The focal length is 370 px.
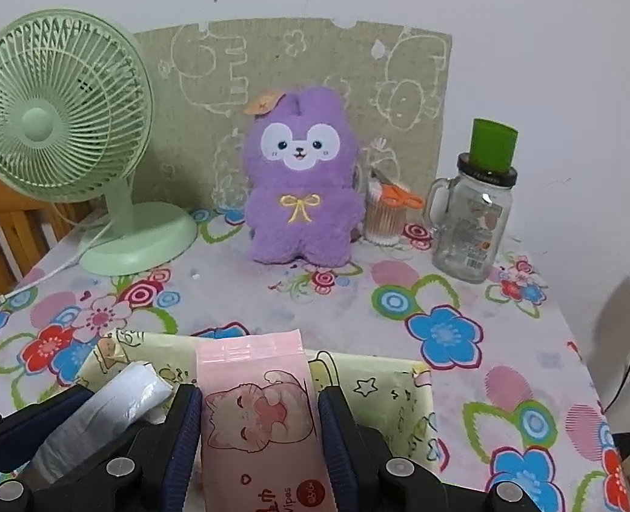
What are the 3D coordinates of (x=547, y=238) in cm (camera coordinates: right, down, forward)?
(39.1, -4.1, 53.7)

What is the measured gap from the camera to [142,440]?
0.08m

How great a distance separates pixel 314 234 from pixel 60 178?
0.911 feet

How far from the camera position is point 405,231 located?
20.53 inches

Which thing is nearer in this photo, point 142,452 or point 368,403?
point 142,452

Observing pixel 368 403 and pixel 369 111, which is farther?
pixel 369 111

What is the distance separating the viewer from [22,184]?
1.009 ft

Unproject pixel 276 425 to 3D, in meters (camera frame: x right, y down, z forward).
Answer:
(-0.011, 0.053, 0.108)

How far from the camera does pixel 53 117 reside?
26.1 cm

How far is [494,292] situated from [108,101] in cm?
45.7

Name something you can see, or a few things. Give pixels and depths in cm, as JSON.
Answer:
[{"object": "yellow box", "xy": [408, 402], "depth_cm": 19.3}]

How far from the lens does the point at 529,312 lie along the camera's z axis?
0.39 m

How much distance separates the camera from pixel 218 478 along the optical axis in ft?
0.31

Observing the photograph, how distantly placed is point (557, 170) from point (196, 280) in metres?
0.54

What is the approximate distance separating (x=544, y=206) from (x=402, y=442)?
1.621ft

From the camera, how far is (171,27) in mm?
412

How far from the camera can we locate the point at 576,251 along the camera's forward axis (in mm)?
540
